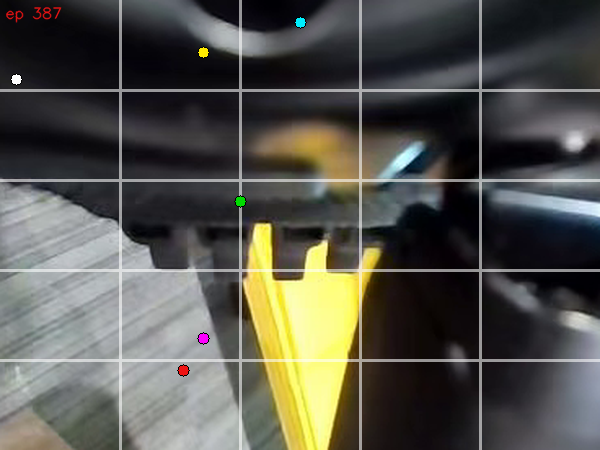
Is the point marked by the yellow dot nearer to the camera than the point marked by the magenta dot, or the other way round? The point marked by the yellow dot
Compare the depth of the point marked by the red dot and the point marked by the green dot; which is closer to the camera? The point marked by the green dot
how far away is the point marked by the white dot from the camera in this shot ~0.049 m
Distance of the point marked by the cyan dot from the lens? ~0.049 m
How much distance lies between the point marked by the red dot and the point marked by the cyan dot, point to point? ~0.817 m
